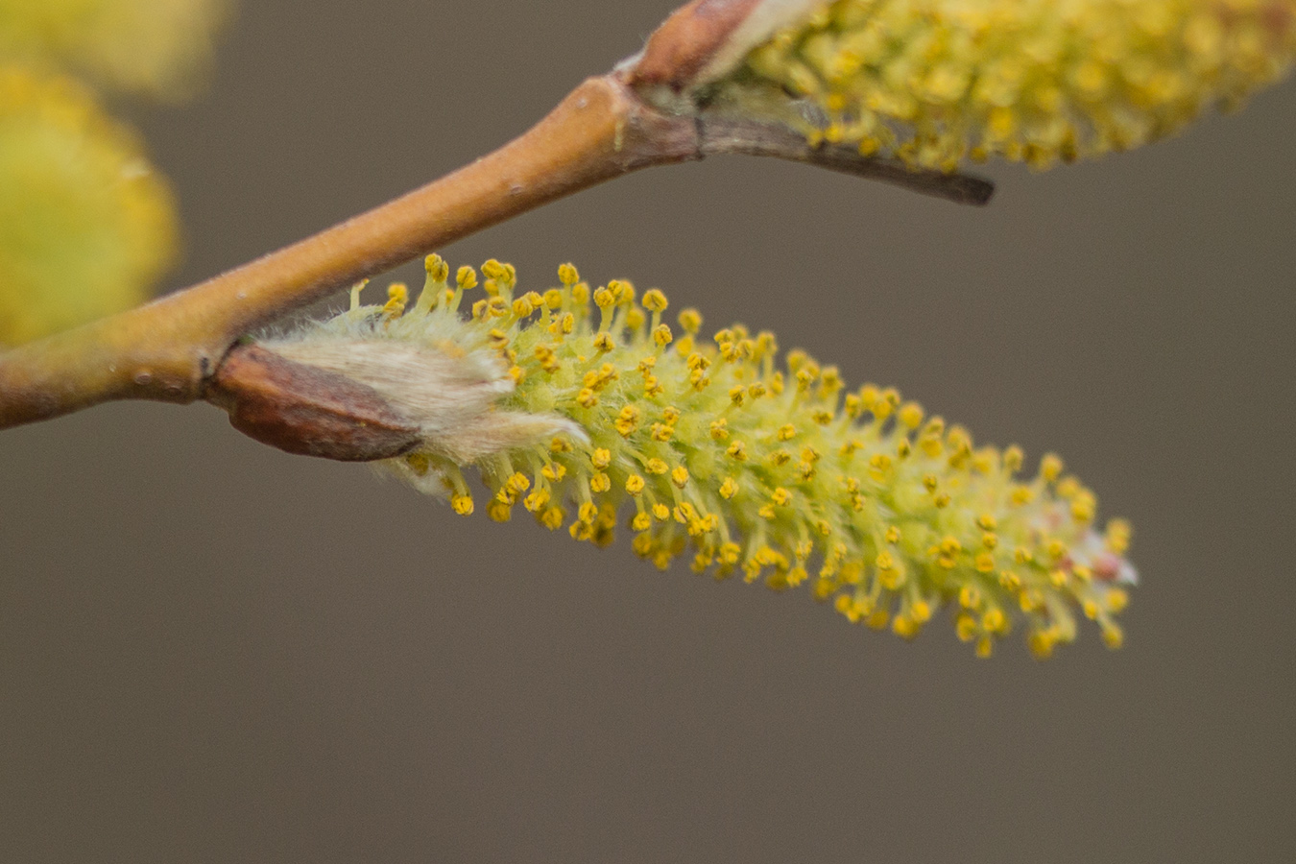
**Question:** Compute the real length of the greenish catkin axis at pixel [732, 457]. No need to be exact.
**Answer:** 3 cm

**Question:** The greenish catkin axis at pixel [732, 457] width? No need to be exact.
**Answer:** 1 cm

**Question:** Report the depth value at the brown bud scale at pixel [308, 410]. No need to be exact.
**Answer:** 6 cm

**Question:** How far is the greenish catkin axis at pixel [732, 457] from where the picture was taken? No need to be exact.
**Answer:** 7 cm

